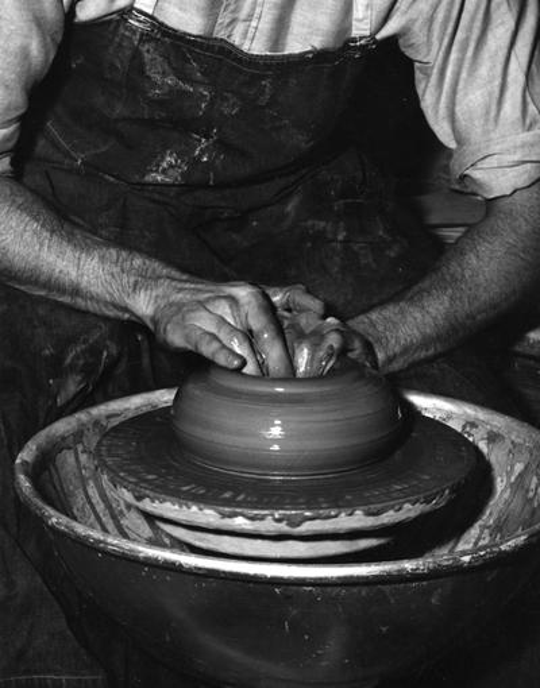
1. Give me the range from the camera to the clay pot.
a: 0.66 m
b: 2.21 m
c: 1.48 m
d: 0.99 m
c
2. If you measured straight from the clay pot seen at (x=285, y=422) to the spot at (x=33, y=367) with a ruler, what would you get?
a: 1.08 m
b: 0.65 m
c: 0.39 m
c
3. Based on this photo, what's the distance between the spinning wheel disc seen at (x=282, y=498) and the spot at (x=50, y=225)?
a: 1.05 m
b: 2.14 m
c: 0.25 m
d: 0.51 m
d
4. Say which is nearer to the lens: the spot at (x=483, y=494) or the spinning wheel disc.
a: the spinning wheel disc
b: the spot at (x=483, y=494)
a
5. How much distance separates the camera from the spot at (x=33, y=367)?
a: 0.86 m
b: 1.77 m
b
